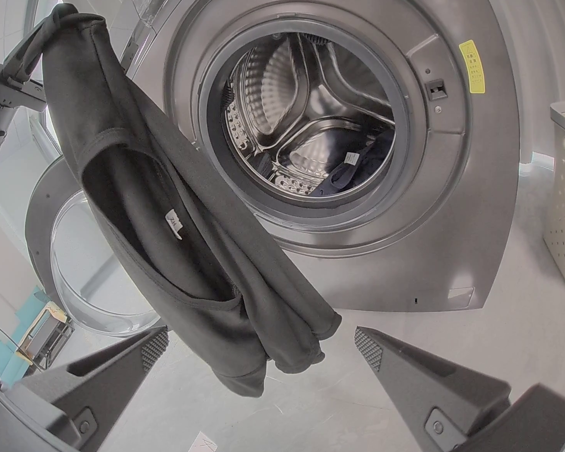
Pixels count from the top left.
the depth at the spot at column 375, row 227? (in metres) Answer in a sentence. Looking through the camera, the spot at column 375, row 227 is about 0.323 metres away.
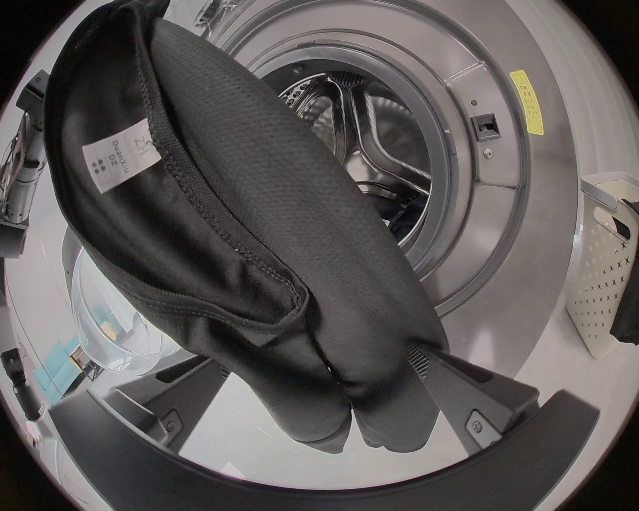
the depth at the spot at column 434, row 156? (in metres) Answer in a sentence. Looking through the camera, the spot at column 434, row 156 is about 0.113 metres away.
